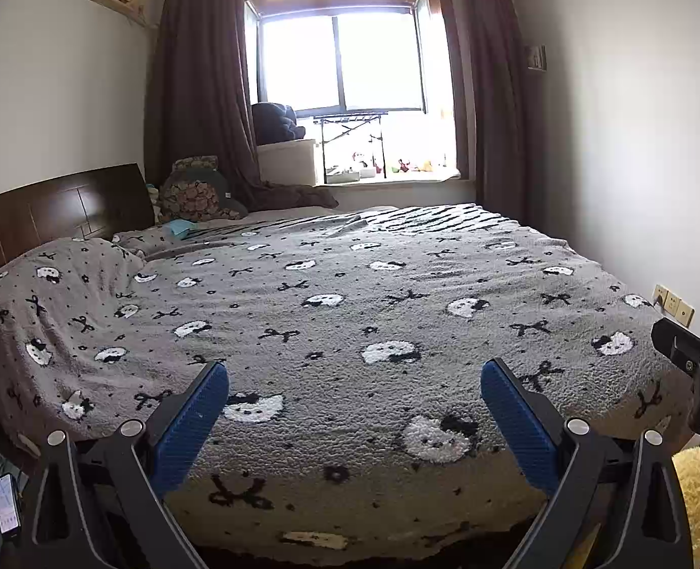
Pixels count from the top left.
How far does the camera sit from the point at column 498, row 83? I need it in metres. Around 1.507 metres.
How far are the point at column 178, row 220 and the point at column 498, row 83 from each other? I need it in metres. Around 2.096 metres.
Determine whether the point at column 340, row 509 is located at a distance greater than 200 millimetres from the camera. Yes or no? Yes
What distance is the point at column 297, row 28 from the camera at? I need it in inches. I'd estimate 79.9 inches.
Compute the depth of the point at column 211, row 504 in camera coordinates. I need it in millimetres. 297 millimetres or so.
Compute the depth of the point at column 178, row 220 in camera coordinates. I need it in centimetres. About 149.1 centimetres from the camera.
